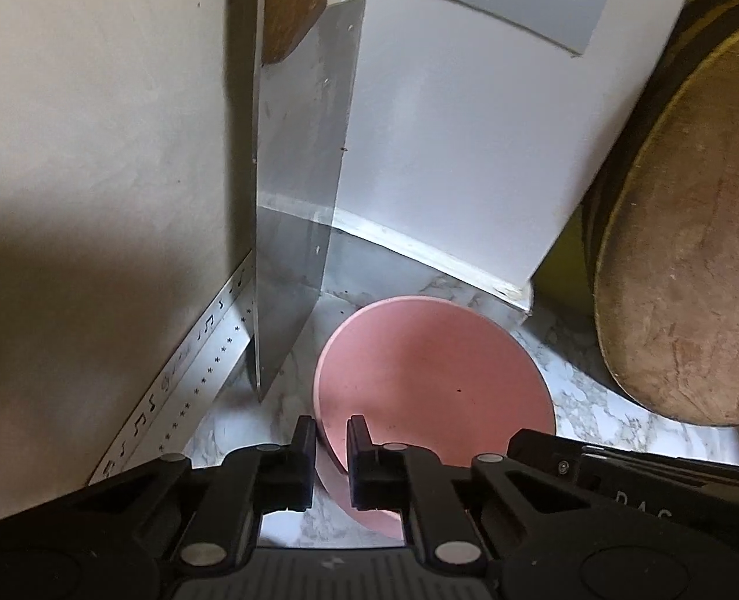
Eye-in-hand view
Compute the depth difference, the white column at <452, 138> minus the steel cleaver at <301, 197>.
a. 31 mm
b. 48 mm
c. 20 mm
a
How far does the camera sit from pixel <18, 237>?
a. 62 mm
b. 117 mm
a
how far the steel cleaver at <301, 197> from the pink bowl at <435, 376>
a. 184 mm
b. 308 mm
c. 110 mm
c
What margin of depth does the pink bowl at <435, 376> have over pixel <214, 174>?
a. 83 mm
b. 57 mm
a
